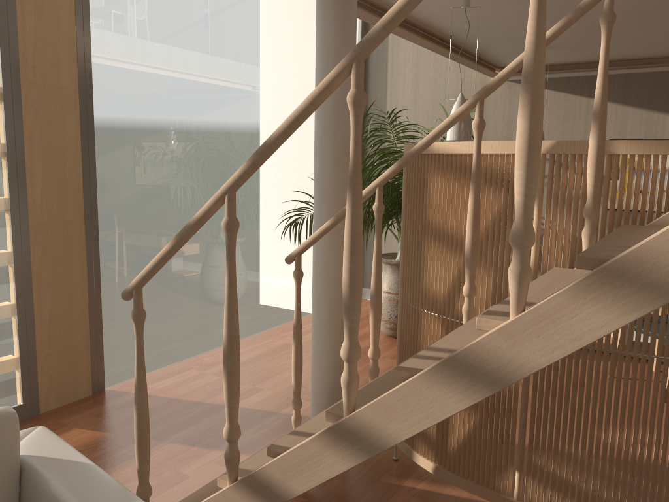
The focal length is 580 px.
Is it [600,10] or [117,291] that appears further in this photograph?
[117,291]

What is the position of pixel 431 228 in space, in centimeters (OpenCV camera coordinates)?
(44, -10, 265)

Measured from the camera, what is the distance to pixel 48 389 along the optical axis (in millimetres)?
3553

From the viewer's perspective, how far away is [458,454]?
262 centimetres

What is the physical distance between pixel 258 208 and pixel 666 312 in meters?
3.59

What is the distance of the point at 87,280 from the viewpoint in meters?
3.71

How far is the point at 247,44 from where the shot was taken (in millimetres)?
4786

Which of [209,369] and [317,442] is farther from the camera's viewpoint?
[209,369]

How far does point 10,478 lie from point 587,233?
2.06 meters

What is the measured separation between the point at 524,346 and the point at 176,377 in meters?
3.37

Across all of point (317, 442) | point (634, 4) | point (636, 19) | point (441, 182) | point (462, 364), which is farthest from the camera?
point (636, 19)

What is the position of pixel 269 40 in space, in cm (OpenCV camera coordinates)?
(-56, -182, 502)

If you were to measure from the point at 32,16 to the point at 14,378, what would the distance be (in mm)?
2068

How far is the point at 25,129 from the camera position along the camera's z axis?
3.28 m

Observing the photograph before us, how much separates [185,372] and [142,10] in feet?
8.33

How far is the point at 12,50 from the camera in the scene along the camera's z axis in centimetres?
318

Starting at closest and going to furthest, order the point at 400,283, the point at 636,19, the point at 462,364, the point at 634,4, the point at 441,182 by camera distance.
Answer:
the point at 462,364 → the point at 441,182 → the point at 400,283 → the point at 634,4 → the point at 636,19

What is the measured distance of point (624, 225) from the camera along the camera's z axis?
1903 mm

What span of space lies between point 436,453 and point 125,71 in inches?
119

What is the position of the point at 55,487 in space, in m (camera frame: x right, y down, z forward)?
(-0.82, 0.70, 1.71)

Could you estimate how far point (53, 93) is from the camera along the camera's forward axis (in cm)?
340

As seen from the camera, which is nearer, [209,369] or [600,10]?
[600,10]

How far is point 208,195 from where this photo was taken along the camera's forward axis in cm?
457
